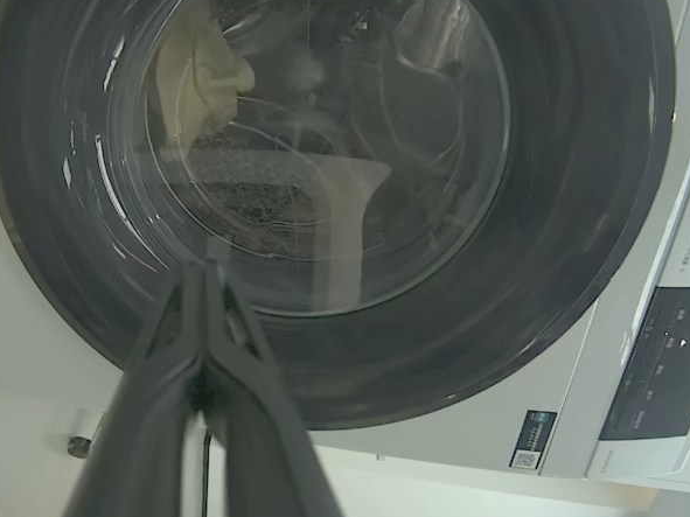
[INFO] shallower of point (304, 379) and point (41, 233): point (41, 233)
[INFO] shallower of point (169, 155) and point (16, 229): point (16, 229)
[INFO] point (529, 152) depth (from camera): 46.1 centimeters
[INFO] sensor-to-point (107, 243) distance: 44.9 centimeters
[INFO] point (388, 104) distance from viewpoint: 46.3 centimeters
[INFO] point (304, 379) distance from point (16, 229): 26.8 centimeters
